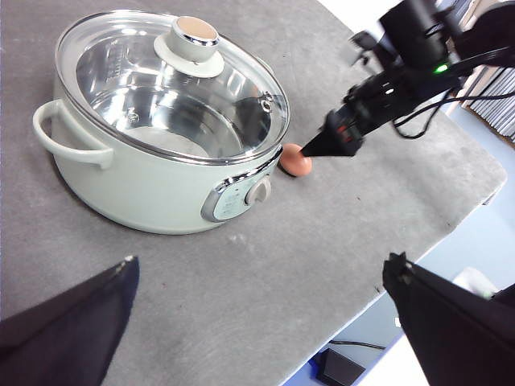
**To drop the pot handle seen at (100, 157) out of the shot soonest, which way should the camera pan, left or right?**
Right.

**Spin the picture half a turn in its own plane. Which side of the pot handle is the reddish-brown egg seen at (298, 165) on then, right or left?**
Left.

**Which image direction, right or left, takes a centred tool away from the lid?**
Right.

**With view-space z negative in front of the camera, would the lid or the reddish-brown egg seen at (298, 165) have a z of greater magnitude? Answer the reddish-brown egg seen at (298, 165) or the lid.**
The reddish-brown egg.

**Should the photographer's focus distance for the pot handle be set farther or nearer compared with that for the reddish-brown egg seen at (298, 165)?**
Nearer.

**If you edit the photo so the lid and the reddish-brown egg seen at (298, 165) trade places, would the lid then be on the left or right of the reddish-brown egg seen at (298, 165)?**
Right.

